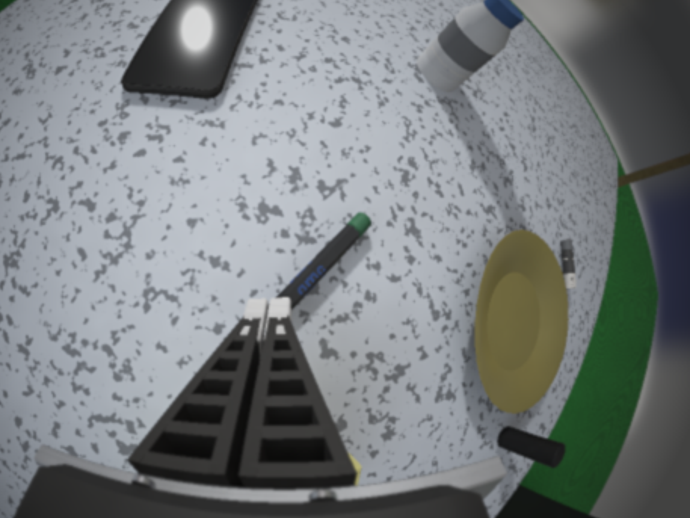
Prompt: Along the tool's pointing axis, how far past the tip is the pencil?
Response: 0.033 m

Prompt: Give the two-axis move, ignoring depth, that centers the gripper on the phone.
Response: 0.057 m left; 0.144 m up

Prompt: How far forward until the jaws are level with the plate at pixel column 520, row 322?
Response: 0.052 m

Prompt: Before grasping the pencil, does the gripper need to go left? Reply YES or NO.
Response: NO

Prompt: For a straight-on approach to the cylinder, what lateral and vertical repositioning does the gripper need first?
Response: 0.183 m right; 0.116 m down

Prompt: Which side of the fingers is the spot at pixel column 467, row 185 on, and how far over?
Response: 0.141 m right

Prompt: Approach-axis distance from fingertips to the phone, please.
Response: 0.090 m

Prompt: From the camera, how far is the bottle?
Response: 0.153 m

